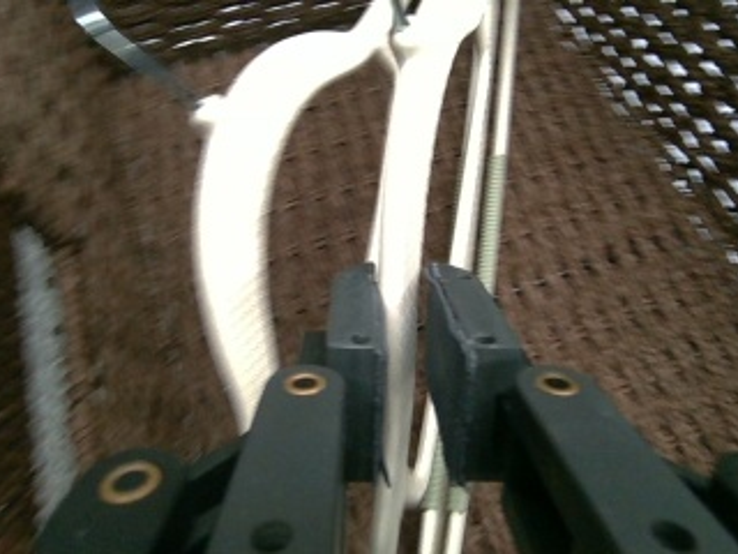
Using depth, how far is the point at (176, 409) from the point at (365, 379)?
(A) 0.14 m (B) 0.29 m (C) 0.07 m
Answer:
(A)
How much distance lies between the point at (736, 178) and the point at (695, 174), point to point?
(A) 0.02 m (B) 0.01 m
Answer:
(A)
please estimate depth for the point at (374, 303)
(A) 0.09 m (B) 0.05 m
Answer:
(A)
For this image, determine the depth of the point at (33, 472).
(A) 0.10 m (B) 0.21 m (C) 0.44 m
Answer:
(A)
Find the distance between the point at (695, 174) and the camera.
(A) 0.24 m (B) 0.52 m (C) 0.11 m
Answer:
(A)
I'm wondering how far the point at (374, 303) is from the point at (568, 61).
(A) 0.52 m (B) 1.10 m (C) 2.32 m (D) 0.25 m
Answer:
(D)
Range to the point at (568, 61)?
(A) 0.16 m (B) 0.28 m
Answer:
(B)
Can you tell how far the point at (736, 178) is from the camera?
(A) 0.22 m (B) 0.40 m
Answer:
(A)
